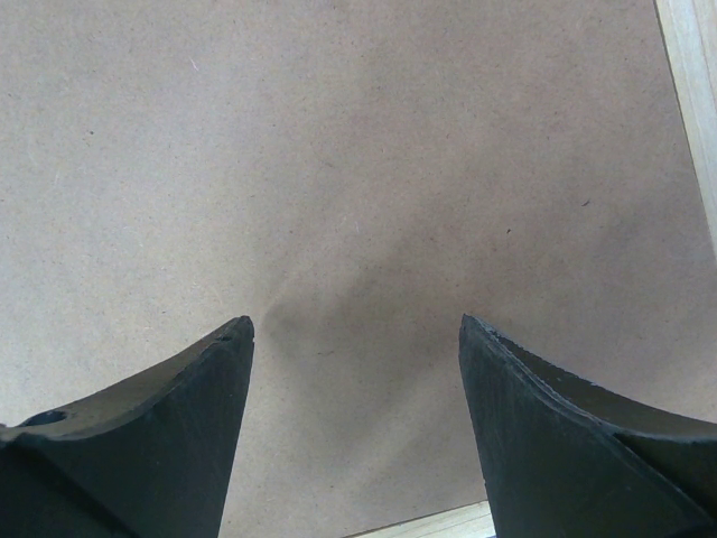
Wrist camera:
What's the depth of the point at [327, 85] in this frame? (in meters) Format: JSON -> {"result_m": 0.148}
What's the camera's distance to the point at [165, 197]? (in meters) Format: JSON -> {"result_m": 0.159}
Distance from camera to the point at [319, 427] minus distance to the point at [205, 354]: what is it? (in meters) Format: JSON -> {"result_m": 0.063}
